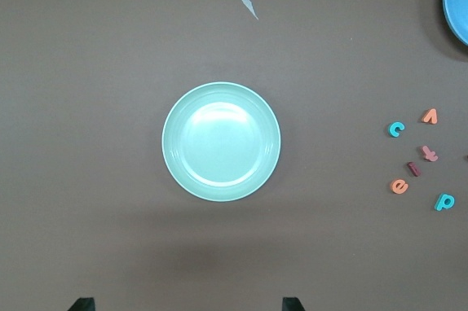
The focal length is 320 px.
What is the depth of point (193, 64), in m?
0.53
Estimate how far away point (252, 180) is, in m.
0.54
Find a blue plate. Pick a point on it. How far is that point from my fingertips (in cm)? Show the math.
Where the fingertips would meet: pixel (189, 304), depth ~ 16.4 cm
Blue plate: pixel (220, 136), depth ~ 54.2 cm
Ahead = object depth - fingertip depth = 54.2 - 16.4 = 37.8 cm
Right of the fingertips ~ 2.9 cm
Down from the fingertips ~ -14.6 cm
Distance = sqrt(ahead**2 + right**2 + down**2) = sqrt(37.8**2 + 2.9**2 + (-14.6)**2) = 40.6 cm
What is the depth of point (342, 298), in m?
0.59
